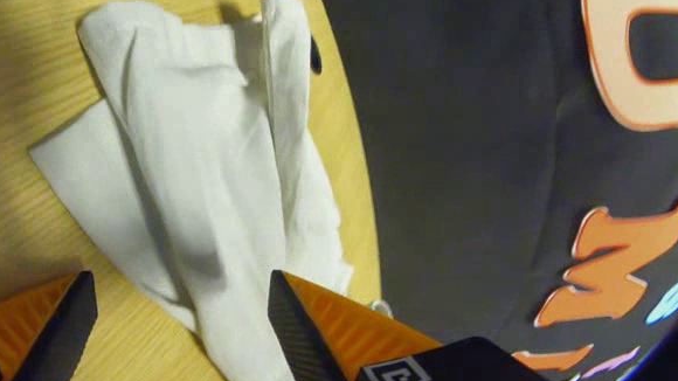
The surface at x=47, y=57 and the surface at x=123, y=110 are 3.9 cm apart.
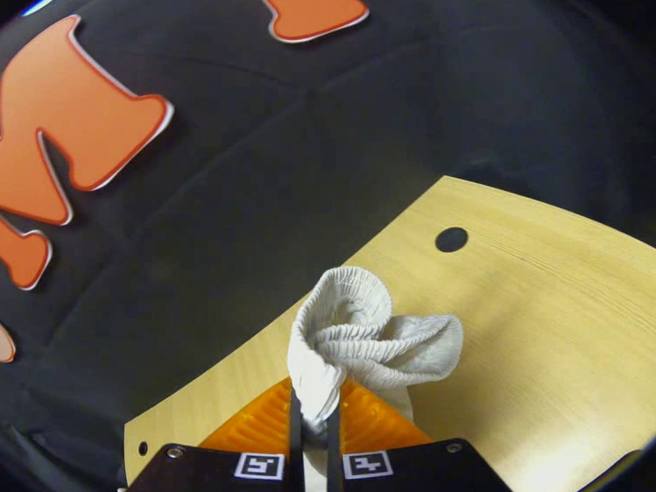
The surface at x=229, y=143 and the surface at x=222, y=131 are 2.2 cm apart.
